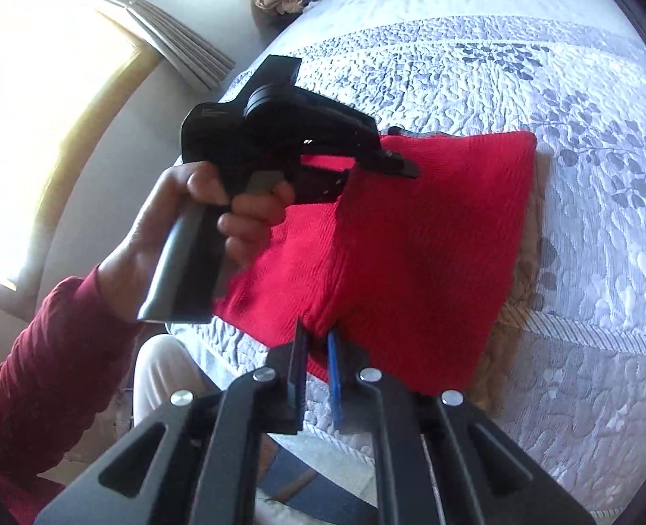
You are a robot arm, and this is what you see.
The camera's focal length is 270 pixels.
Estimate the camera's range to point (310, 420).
Relative to the camera, point (310, 420) sits at a depth of 22.2 centimetres.

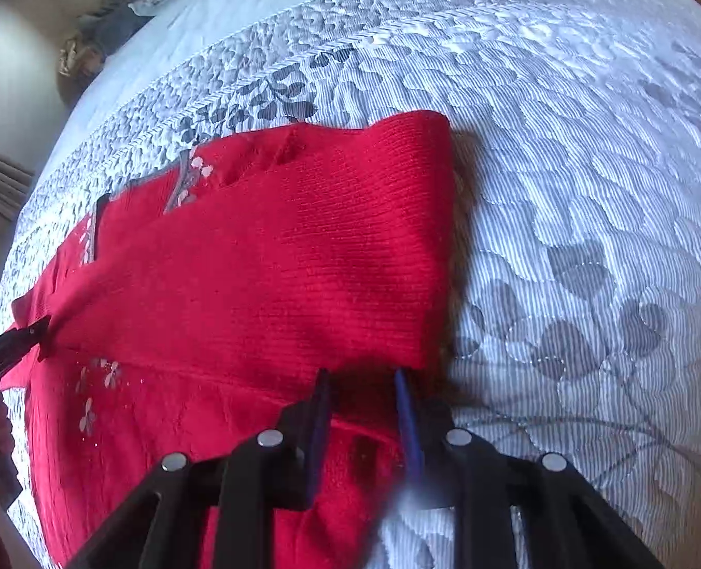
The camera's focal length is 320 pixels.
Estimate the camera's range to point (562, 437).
Relative to the camera, point (562, 437) sits at a depth of 8.0 centimetres.

